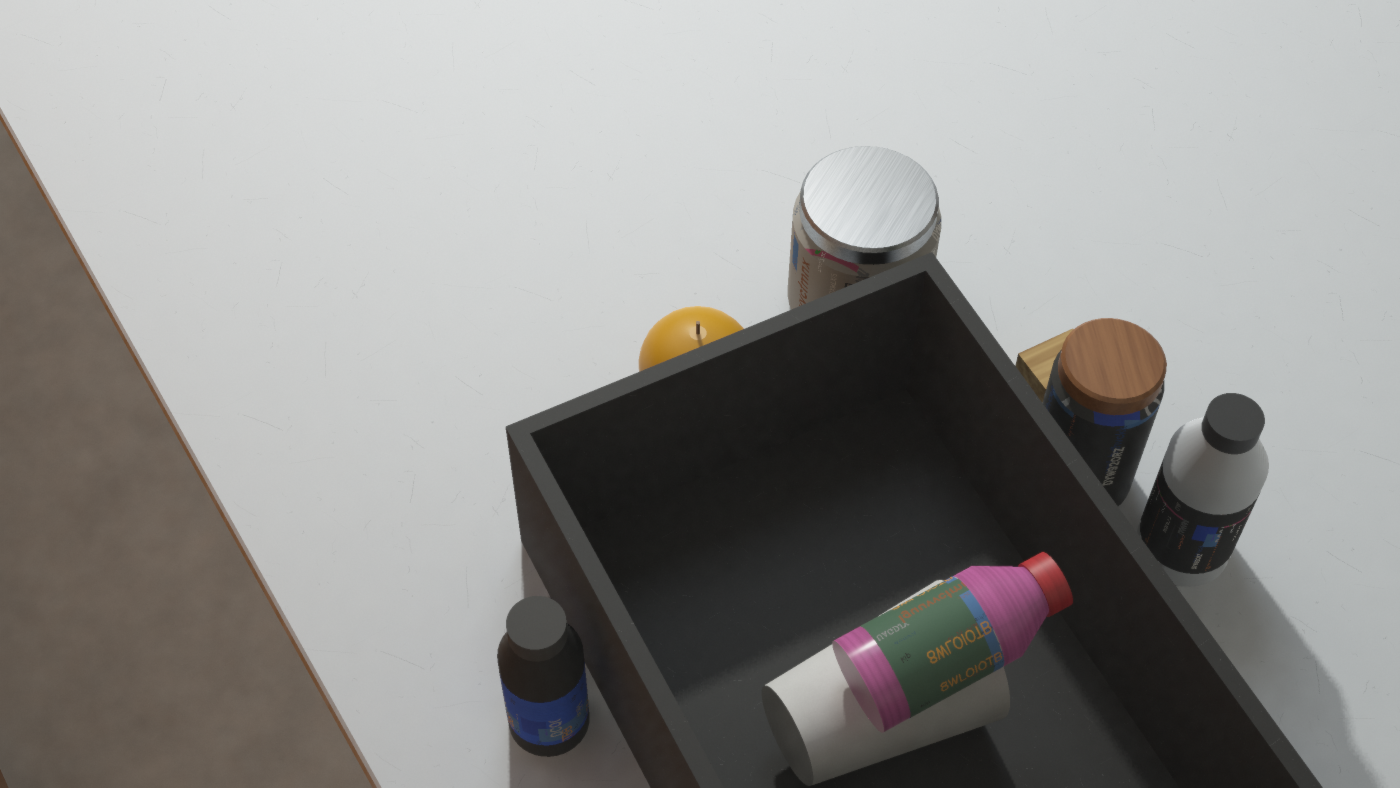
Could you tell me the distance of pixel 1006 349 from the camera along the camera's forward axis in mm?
1208

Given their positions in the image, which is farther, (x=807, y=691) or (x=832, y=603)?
(x=832, y=603)

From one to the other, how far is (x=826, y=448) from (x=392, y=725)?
0.300 meters

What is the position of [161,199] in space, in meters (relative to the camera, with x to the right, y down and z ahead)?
(-0.349, -0.126, 1.271)

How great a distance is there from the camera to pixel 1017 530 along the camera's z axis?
43.79 inches

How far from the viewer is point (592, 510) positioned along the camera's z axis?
3.676ft

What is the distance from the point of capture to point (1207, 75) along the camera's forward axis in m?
1.339

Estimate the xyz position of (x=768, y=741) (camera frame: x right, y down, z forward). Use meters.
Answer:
(0.037, 0.187, 1.057)

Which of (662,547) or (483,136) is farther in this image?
(483,136)

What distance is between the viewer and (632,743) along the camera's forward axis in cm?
104.4

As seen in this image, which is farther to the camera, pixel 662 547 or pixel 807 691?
pixel 662 547

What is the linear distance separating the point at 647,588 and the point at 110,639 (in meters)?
0.873

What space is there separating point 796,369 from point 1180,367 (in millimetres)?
257

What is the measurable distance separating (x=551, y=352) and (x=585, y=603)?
0.237m

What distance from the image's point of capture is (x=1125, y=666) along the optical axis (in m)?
1.047

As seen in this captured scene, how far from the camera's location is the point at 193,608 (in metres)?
1.825

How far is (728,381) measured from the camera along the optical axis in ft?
3.550
